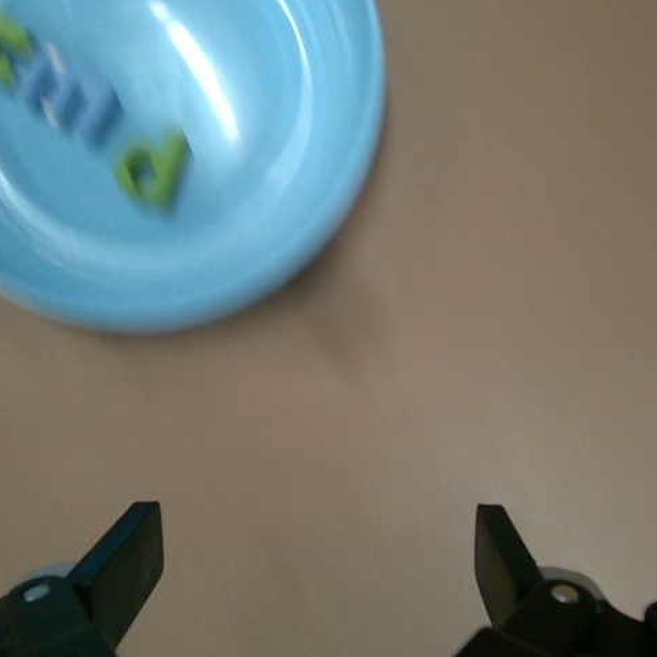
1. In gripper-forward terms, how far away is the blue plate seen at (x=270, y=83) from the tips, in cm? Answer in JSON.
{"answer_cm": 7.5}
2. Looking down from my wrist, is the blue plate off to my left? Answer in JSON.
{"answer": true}
